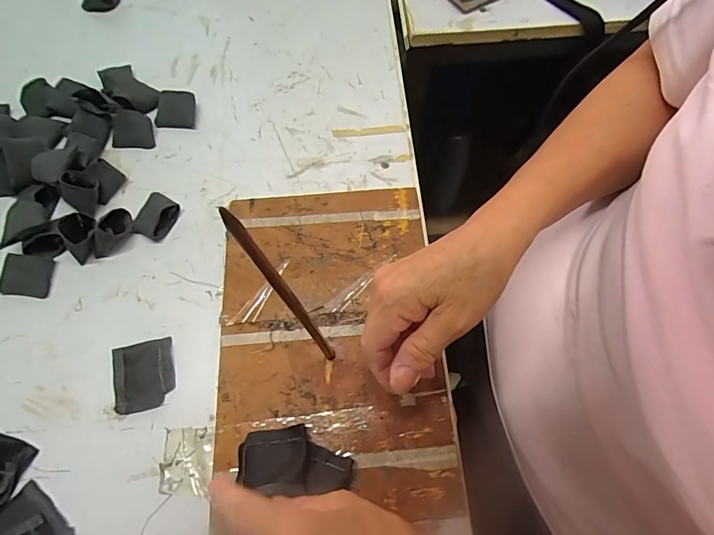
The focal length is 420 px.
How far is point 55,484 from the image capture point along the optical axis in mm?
324

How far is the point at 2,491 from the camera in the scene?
0.315 metres

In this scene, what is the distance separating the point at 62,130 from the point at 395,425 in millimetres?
439

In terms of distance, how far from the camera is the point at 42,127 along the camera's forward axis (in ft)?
1.448

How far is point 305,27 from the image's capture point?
0.502 m

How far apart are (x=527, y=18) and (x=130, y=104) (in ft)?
1.499

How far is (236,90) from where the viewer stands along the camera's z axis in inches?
18.43

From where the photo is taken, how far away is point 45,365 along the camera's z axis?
361 mm

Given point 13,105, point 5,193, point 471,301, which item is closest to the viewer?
point 471,301

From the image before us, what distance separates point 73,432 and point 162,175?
0.237m

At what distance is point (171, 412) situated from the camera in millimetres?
340

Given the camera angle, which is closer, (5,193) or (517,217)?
(517,217)

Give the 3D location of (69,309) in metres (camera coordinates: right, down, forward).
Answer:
(-0.250, 0.037, 0.379)

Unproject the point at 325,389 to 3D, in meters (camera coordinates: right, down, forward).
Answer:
(-0.024, 0.095, 0.331)

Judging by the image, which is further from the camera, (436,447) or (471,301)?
(436,447)

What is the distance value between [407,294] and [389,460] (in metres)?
0.148

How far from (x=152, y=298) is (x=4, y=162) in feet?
0.656

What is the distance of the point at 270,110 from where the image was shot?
1.501 ft

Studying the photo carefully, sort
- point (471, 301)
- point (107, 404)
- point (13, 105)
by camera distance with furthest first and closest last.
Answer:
point (13, 105)
point (107, 404)
point (471, 301)

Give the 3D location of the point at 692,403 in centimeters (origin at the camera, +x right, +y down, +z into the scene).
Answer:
(14.8, 6.0, 18.1)

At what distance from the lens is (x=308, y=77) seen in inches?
18.75

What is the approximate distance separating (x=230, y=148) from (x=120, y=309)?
0.187m

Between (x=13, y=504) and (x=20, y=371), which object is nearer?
(x=13, y=504)
